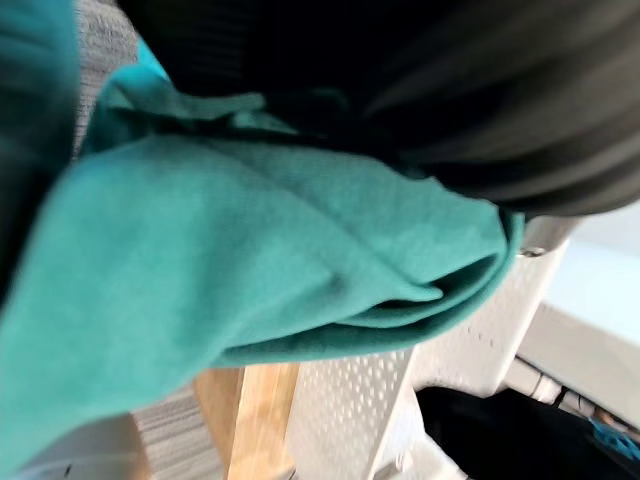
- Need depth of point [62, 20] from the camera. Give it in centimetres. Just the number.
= 7.2
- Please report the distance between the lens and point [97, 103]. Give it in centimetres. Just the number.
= 6.8
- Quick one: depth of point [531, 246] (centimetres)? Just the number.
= 12.1
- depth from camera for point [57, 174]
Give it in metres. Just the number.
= 0.068
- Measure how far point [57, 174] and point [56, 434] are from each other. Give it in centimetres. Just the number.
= 6.5
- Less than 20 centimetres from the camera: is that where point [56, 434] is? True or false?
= True.
